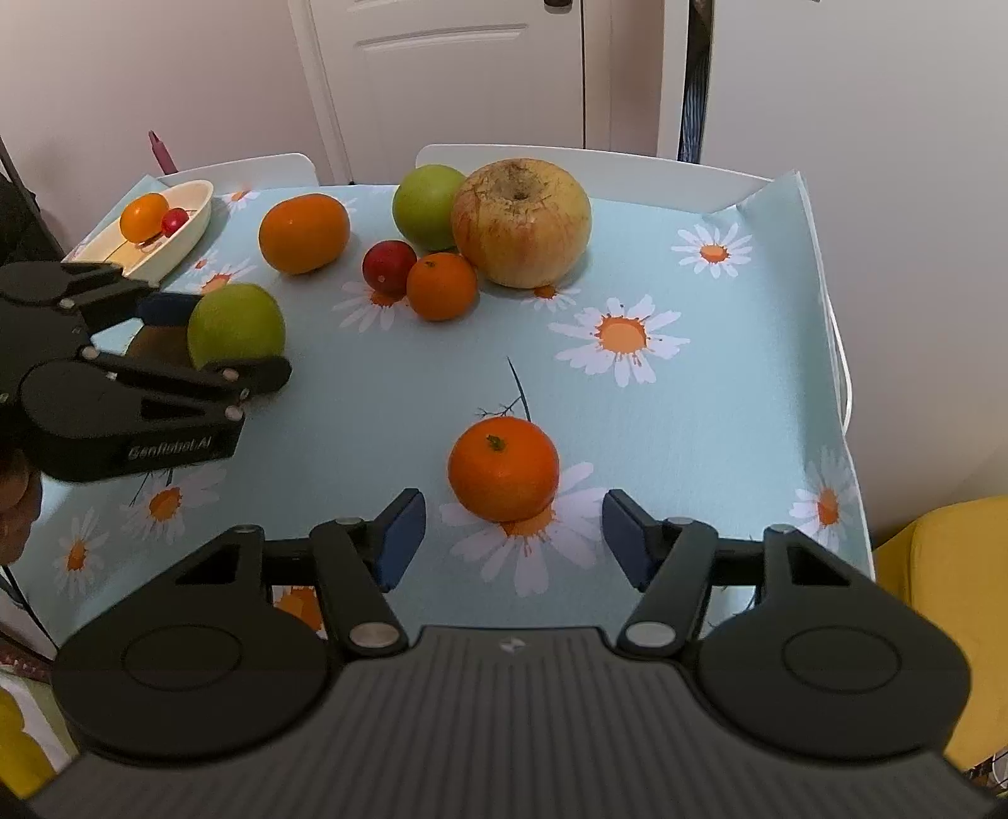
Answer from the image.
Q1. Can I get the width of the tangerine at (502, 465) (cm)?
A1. ~3.9 centimetres.

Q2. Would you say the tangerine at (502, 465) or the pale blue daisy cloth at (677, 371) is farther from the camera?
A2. The pale blue daisy cloth.

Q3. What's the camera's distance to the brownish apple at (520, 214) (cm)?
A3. ~21.1 centimetres.

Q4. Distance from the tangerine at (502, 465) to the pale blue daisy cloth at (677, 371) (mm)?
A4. ~104 millimetres.

